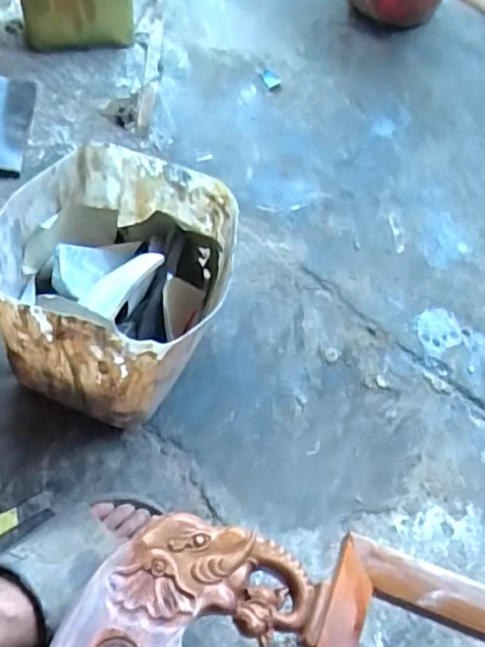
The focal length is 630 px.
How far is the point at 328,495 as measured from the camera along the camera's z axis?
66.8 cm

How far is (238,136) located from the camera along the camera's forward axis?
911mm

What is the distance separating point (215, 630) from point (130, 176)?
1.482ft

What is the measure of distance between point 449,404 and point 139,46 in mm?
700

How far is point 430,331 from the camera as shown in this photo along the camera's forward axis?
0.791 metres

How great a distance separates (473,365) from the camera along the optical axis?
2.535 feet

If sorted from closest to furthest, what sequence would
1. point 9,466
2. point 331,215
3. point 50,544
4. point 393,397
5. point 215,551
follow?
point 215,551 < point 50,544 < point 9,466 < point 393,397 < point 331,215

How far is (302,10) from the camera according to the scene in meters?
1.052

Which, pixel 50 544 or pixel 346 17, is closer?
pixel 50 544

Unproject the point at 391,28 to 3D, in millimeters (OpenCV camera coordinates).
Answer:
(243, -481, 1023)

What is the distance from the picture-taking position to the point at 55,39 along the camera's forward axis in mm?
944

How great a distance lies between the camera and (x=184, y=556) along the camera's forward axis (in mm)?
467

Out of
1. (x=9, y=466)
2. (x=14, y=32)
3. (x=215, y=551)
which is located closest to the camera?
(x=215, y=551)

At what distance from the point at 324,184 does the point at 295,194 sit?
0.045 metres

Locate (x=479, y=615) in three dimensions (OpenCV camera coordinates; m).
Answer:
(0.169, 0.209, 0.463)

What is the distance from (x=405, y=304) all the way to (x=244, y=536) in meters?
0.429

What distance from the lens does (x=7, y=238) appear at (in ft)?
1.922

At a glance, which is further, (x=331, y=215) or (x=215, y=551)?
(x=331, y=215)

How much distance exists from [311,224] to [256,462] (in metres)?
0.344

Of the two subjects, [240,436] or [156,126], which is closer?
[240,436]

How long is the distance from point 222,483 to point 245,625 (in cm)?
21.2

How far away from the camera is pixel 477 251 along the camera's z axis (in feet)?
2.779

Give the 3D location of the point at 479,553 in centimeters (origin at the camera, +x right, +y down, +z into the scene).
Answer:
(24.2, 23.5, 66.0)
